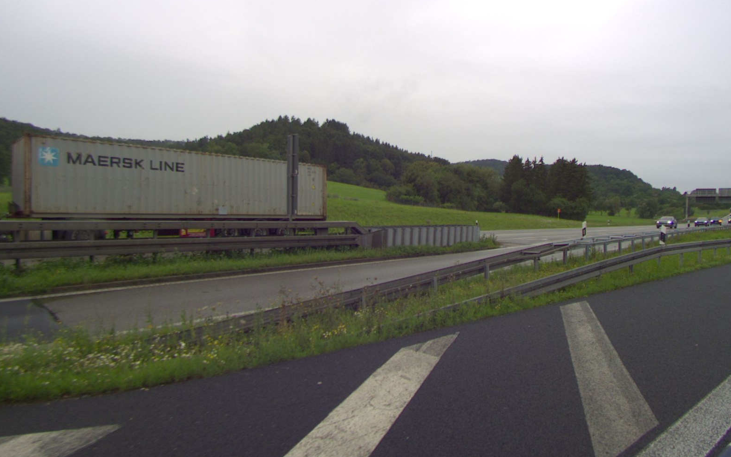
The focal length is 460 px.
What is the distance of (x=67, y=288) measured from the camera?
8.99 metres

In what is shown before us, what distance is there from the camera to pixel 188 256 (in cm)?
1216

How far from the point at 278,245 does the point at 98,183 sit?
7482 mm

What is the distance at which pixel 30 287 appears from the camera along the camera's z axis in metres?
8.57

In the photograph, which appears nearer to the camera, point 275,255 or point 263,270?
point 263,270

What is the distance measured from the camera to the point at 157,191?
17347mm

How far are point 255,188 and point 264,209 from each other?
97cm

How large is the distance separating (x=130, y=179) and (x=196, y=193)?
8.02 feet

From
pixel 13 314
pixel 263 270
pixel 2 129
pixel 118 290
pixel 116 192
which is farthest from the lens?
pixel 116 192

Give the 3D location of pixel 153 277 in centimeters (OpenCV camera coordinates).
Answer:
(-461, 101, 1018)

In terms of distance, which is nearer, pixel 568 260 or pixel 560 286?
pixel 560 286

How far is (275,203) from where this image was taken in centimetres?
2097

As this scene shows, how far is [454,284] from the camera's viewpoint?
324 inches

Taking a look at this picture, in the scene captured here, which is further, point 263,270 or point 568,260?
point 568,260

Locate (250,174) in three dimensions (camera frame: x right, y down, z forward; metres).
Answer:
(-4.98, -2.25, 20.03)

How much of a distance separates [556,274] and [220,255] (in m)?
8.24

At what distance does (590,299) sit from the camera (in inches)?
333

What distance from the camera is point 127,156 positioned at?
54.4 ft

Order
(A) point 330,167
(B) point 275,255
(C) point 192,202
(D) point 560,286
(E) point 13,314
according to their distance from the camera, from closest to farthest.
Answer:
(E) point 13,314
(D) point 560,286
(B) point 275,255
(C) point 192,202
(A) point 330,167

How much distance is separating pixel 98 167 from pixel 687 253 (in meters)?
21.5

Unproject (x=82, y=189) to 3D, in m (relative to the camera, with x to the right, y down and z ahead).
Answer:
(-9.49, -1.27, 15.64)

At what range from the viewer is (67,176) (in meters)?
15.3

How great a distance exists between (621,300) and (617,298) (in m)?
0.21
